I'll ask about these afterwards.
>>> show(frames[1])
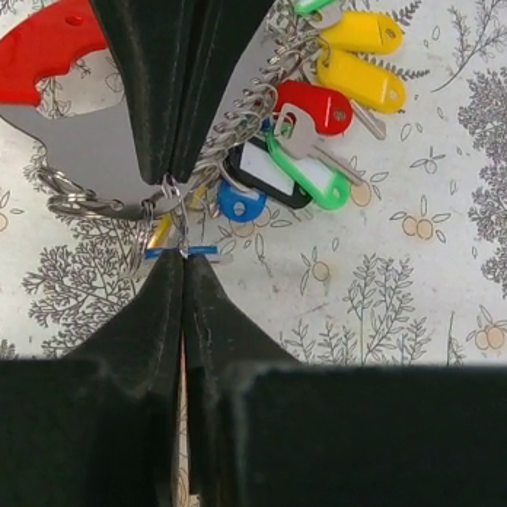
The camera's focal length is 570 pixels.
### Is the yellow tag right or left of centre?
Right

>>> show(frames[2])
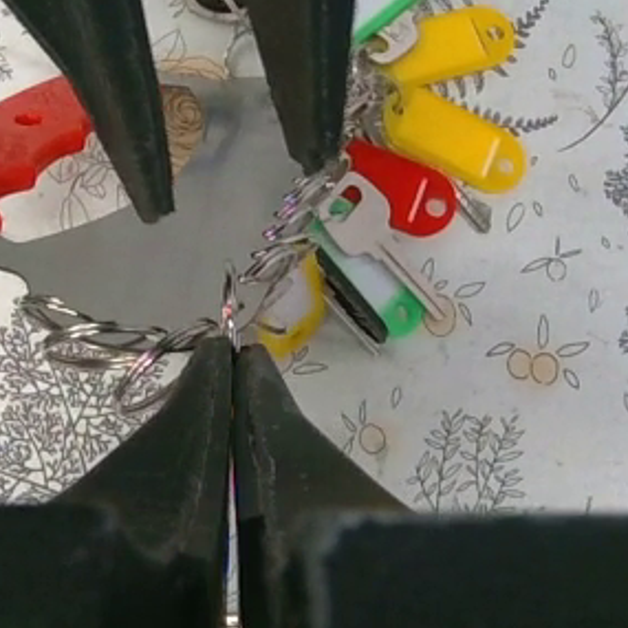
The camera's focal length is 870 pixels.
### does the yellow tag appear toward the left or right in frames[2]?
Right

